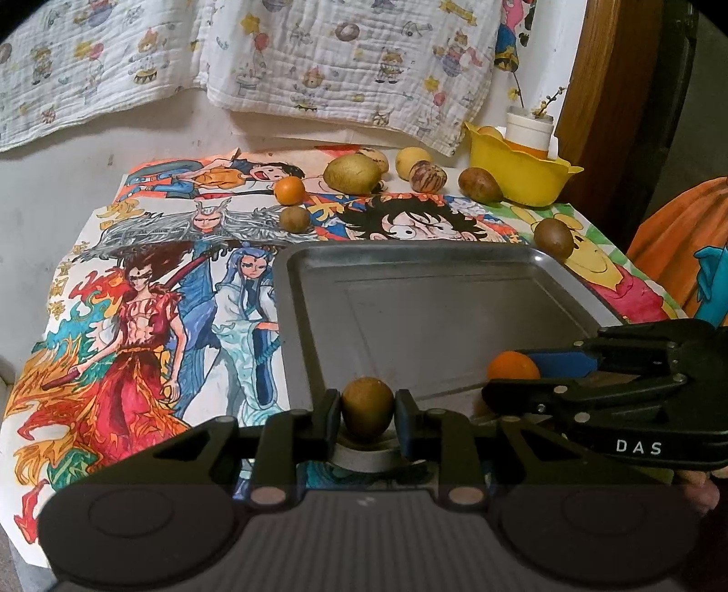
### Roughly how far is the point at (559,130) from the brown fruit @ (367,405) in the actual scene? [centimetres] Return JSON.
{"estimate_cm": 68.6}

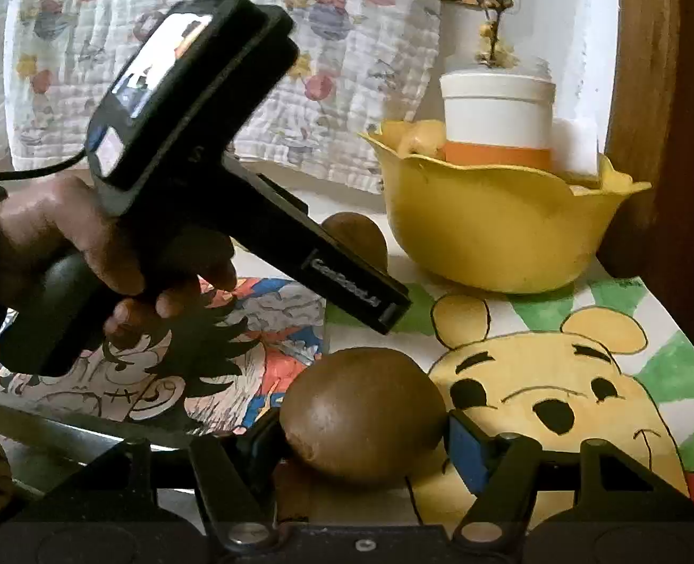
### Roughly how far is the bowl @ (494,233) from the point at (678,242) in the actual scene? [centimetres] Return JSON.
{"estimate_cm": 21.1}

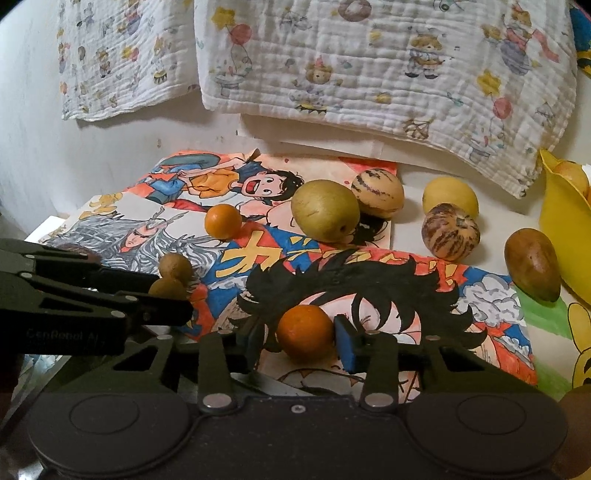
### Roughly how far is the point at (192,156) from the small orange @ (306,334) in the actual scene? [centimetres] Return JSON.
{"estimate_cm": 37.7}

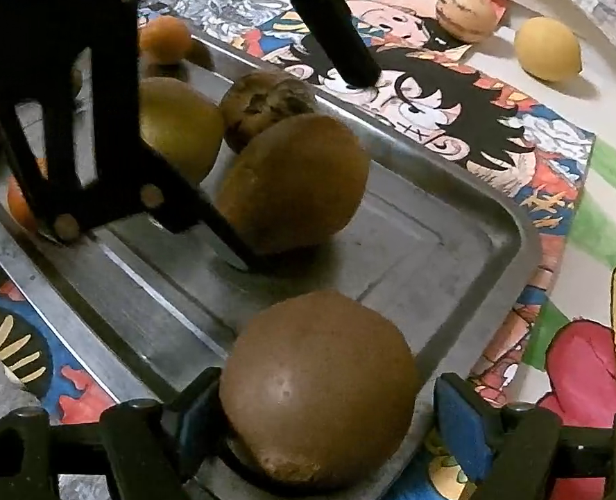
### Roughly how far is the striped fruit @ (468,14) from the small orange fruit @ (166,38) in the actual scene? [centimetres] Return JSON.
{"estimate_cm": 25.4}

